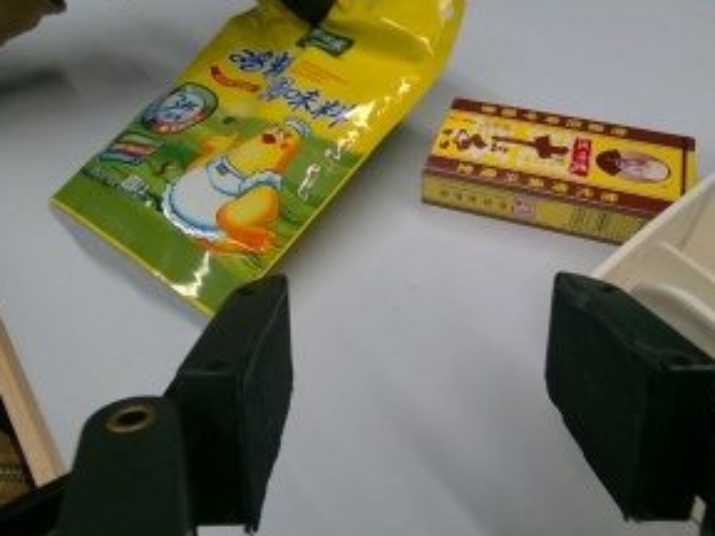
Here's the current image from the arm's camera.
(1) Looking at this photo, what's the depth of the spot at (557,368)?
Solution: 9.4 cm
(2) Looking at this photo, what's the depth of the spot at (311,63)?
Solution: 30.3 cm
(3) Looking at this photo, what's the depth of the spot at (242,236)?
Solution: 24.8 cm
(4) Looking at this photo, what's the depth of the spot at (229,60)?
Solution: 32.1 cm
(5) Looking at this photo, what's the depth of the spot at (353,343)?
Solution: 22.7 cm
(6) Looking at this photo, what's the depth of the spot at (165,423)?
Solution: 6.6 cm
